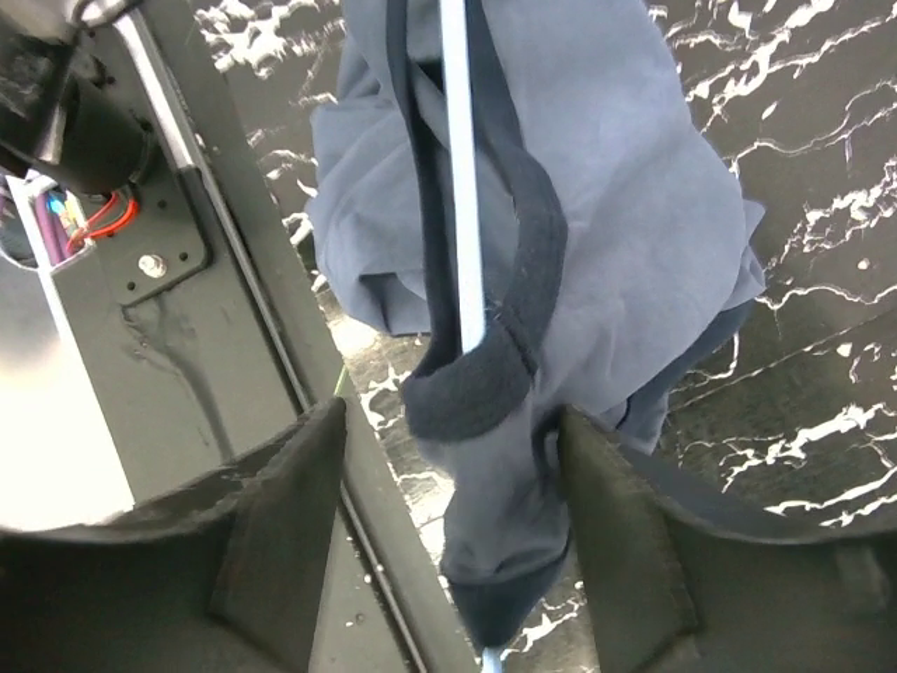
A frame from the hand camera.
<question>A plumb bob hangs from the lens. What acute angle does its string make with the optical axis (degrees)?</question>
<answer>11°</answer>
